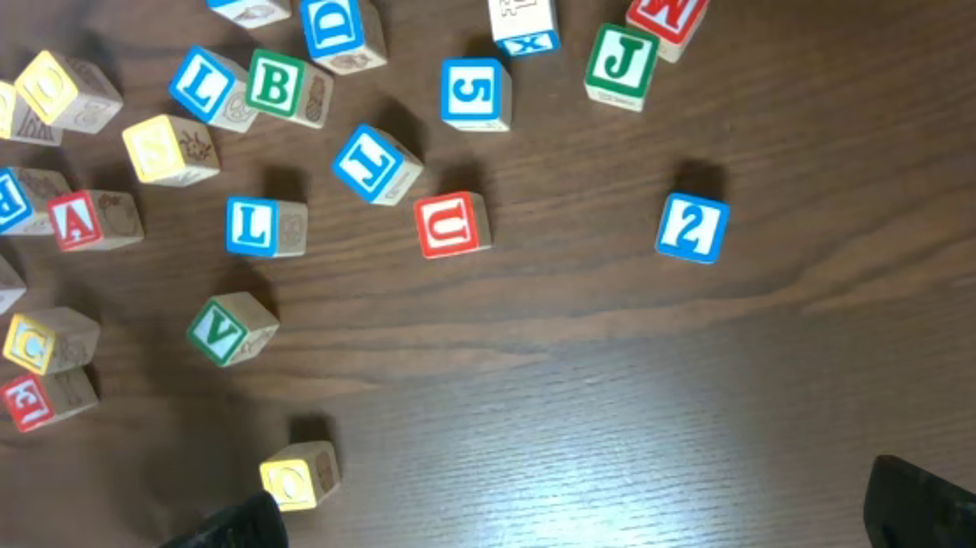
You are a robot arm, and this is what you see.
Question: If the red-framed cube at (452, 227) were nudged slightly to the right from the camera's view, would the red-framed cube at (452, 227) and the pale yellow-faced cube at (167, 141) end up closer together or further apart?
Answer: further apart

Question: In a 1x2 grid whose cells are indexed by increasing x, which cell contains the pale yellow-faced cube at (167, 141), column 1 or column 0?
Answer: column 0

